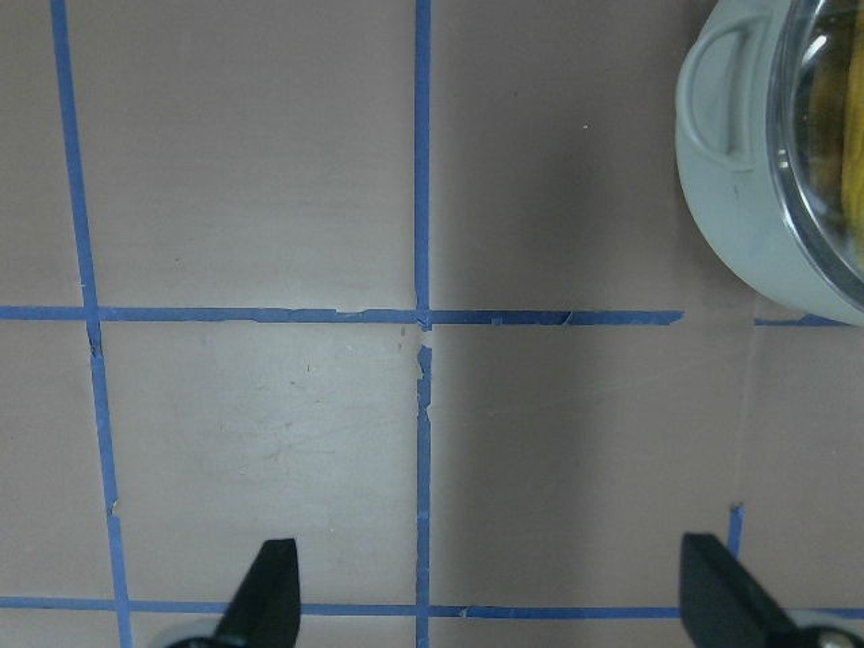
how much do i slide the jaws over and up or down so they're lined up on the pot located at [736, 203]
a) right: 14.6 cm, down: 10.3 cm b) right: 14.6 cm, up: 10.3 cm c) left: 14.6 cm, up: 10.3 cm d) left: 14.6 cm, down: 10.3 cm
b) right: 14.6 cm, up: 10.3 cm
Along the approach direction, how far is the pot located at [736, 203] past the fingertips?
a) 18.6 cm b) 9.7 cm
a) 18.6 cm
